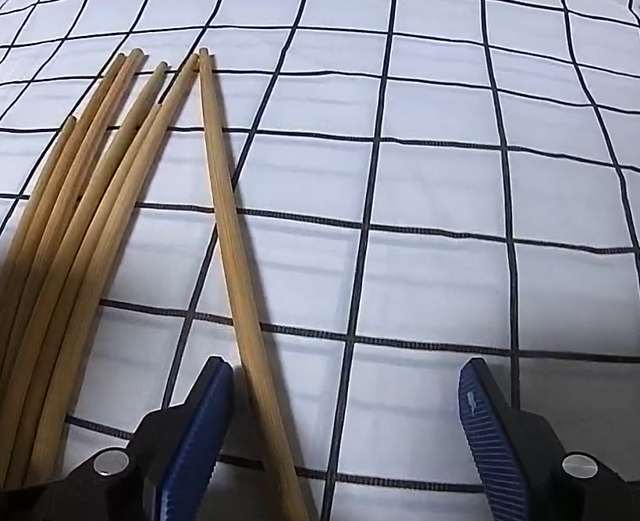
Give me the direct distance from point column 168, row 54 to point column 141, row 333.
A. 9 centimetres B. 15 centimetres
B
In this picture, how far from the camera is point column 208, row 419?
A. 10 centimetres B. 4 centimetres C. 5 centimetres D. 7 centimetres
A
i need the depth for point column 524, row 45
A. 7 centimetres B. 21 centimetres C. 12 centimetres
B
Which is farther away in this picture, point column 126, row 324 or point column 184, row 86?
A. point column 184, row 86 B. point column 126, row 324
A
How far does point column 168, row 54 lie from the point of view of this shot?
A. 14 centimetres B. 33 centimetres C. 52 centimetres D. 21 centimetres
D
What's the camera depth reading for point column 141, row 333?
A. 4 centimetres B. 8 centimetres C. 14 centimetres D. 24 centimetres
C
